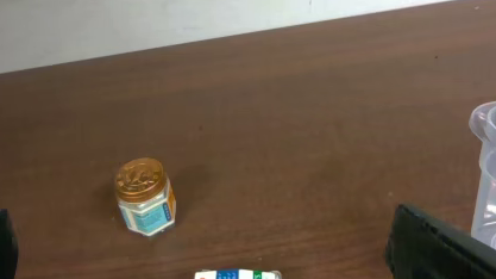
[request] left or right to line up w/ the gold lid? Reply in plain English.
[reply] Left for the gold lid.
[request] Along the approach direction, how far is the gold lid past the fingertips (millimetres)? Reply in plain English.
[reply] 160 millimetres or so.
